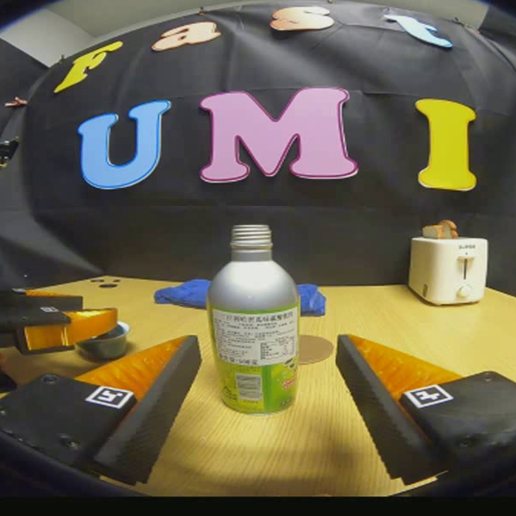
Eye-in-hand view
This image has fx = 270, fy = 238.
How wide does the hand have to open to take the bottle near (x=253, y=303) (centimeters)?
6.4 centimeters or so.

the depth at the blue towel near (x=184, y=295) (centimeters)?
57.3 centimeters or so.

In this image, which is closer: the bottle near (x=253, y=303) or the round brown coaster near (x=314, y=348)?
the bottle

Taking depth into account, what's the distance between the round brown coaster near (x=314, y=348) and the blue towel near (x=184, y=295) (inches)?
They're about 13.2 inches apart.

